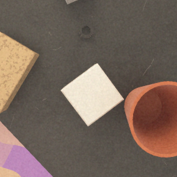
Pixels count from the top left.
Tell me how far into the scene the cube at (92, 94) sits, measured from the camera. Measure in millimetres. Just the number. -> 289
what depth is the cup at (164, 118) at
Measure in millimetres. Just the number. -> 320
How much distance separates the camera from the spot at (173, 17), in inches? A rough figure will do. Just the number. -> 13
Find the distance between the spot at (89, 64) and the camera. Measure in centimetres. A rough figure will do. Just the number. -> 33
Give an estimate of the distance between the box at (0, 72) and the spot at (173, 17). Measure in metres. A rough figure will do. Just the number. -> 0.21
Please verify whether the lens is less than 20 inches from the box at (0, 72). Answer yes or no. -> yes
